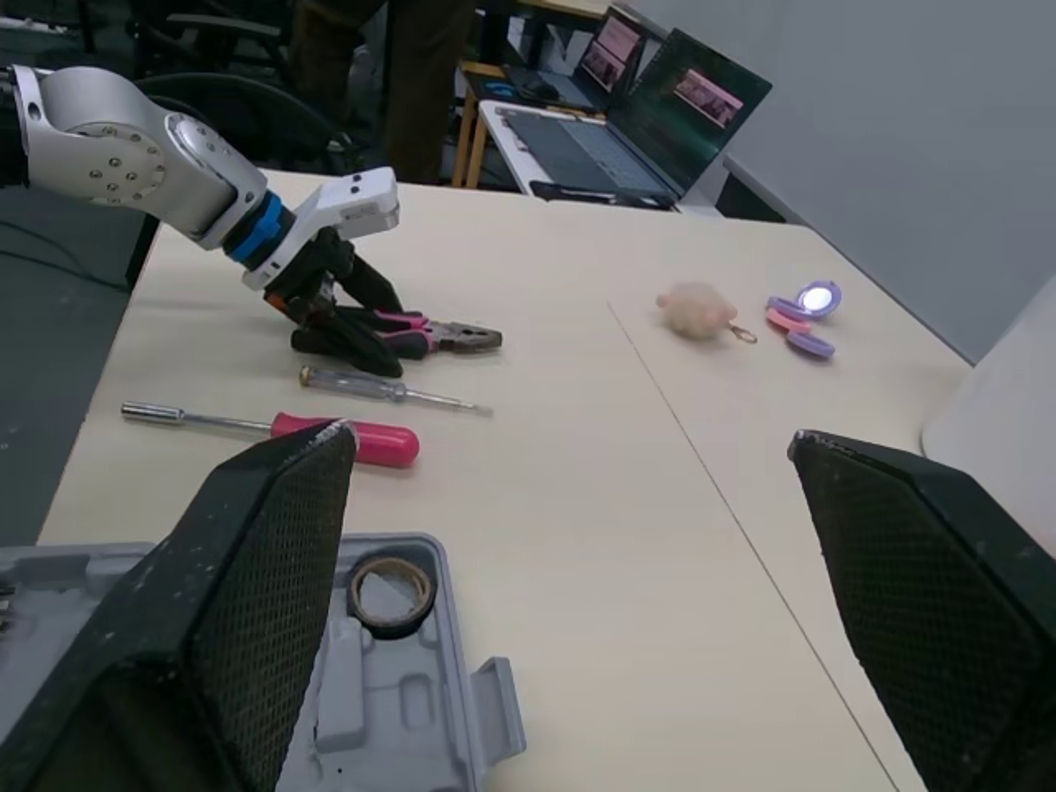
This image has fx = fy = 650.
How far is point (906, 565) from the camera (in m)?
0.073
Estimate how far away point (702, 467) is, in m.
0.461
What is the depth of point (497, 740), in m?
0.255
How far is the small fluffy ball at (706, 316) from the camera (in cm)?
55.7
